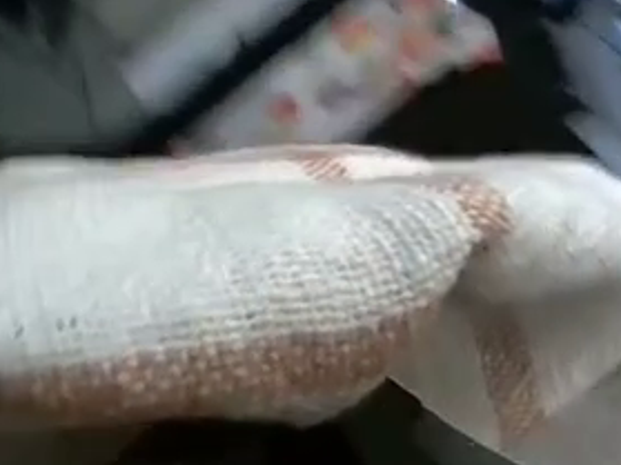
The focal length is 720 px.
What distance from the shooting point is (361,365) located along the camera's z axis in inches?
2.86

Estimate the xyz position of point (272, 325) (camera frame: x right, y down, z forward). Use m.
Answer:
(-0.004, 0.009, 0.070)

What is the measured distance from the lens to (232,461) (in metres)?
0.063

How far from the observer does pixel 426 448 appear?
0.068m

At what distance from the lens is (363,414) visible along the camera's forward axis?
7.4cm

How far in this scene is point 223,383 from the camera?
0.227 feet

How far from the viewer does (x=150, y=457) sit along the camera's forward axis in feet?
0.205

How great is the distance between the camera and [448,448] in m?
0.068

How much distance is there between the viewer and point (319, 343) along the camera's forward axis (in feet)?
0.231

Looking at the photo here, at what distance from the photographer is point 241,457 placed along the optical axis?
6.4cm
